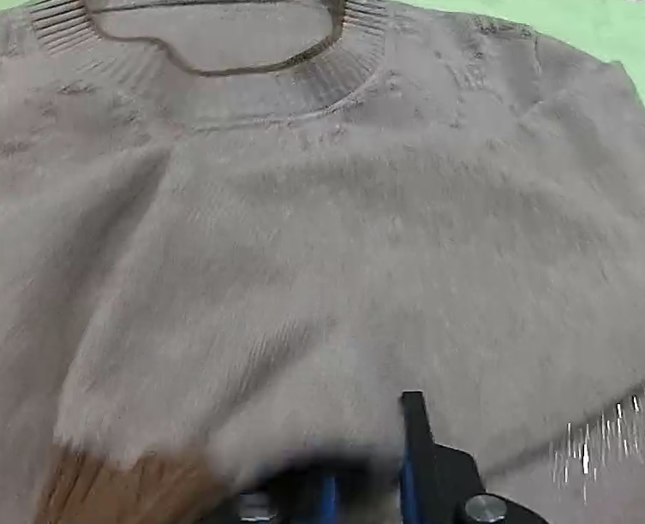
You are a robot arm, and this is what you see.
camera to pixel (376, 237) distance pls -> 189 mm
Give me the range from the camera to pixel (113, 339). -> 140 mm
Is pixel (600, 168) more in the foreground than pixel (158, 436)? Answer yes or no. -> no
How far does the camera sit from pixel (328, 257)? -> 177 mm
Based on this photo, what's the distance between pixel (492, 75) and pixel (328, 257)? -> 158 mm
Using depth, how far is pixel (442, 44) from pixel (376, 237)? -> 140 mm
